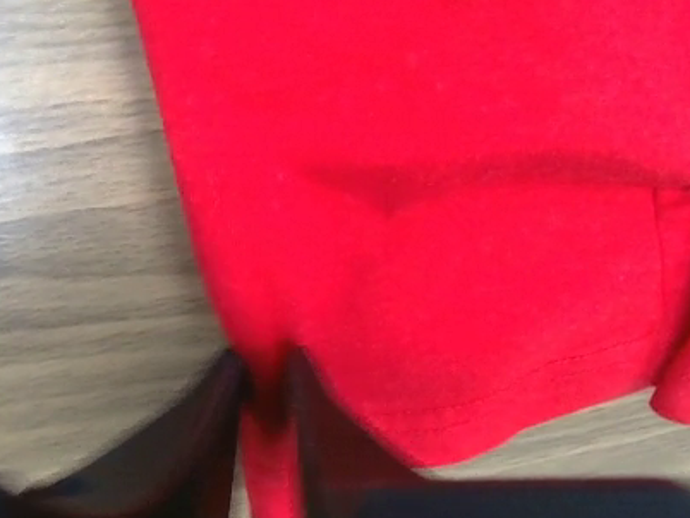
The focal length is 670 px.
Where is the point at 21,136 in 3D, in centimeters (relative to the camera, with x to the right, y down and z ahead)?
(-5.9, -2.2, 11.8)

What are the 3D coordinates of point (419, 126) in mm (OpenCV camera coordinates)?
(14, -26, 132)

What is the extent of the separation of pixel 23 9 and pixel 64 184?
0.103ft

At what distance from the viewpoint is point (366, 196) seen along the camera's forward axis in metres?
0.140

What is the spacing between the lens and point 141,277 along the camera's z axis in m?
0.136

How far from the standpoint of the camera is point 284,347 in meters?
0.148

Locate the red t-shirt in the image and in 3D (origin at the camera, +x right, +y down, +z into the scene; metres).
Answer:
[424,167], at (0.016, -0.018, 0.135)

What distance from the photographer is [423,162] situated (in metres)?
0.134

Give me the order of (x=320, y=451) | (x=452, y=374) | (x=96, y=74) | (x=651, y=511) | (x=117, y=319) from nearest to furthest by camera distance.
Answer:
(x=651, y=511) → (x=320, y=451) → (x=96, y=74) → (x=117, y=319) → (x=452, y=374)

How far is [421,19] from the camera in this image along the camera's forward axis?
0.127 meters

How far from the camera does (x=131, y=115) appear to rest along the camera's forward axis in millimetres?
123

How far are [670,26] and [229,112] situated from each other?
0.089 m

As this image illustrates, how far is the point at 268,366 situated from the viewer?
149 millimetres

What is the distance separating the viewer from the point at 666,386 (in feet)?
0.580

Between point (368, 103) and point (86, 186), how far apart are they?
0.056m

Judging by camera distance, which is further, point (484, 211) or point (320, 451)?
point (484, 211)

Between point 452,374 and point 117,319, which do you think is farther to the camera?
point 452,374

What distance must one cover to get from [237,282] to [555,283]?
72mm
